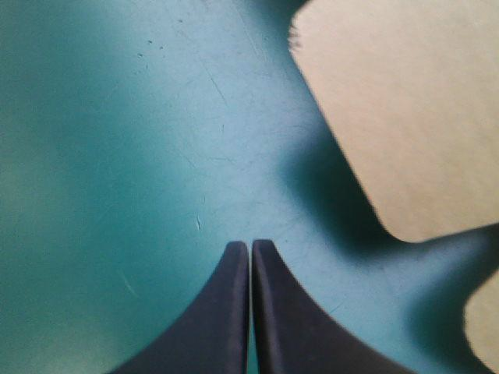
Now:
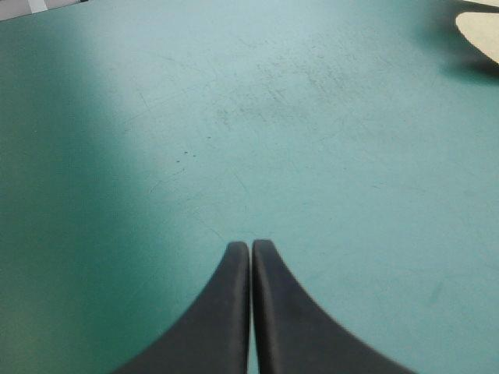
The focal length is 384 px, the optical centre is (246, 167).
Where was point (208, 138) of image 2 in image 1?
[179, 22]
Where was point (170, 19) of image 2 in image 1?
out of view
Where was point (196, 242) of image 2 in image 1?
[164, 169]
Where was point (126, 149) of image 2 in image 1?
[72, 30]
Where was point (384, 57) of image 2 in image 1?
out of view
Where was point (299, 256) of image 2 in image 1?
[283, 193]
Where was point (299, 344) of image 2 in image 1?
on the gripper
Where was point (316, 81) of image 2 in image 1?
out of view
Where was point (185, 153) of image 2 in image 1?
[150, 42]
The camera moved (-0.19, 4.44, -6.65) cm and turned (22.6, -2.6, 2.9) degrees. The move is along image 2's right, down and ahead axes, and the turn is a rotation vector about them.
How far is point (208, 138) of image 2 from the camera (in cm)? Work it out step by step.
In image 1: (179, 22)
Lens distortion: small
Without the rotation = (179, 22) rotated by (-22.6, 2.6, -2.9) degrees = (198, 183)
Shift in y = 183 - 138 = 45 px
Pixels from centre = 183 - 167 = 16 px
Depth = (focal length * move down - pixels from centre * move ahead) / shift = (384 * 4.44 - 16 * (-6.65)) / 45 = (1704.96 - (-106.4)) / 45 = 1811.36 / 45 = 40.3 cm
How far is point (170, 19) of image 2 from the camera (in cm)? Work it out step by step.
In image 1: out of view, so can't triangulate
Depth by eye ≈ 58.6 cm
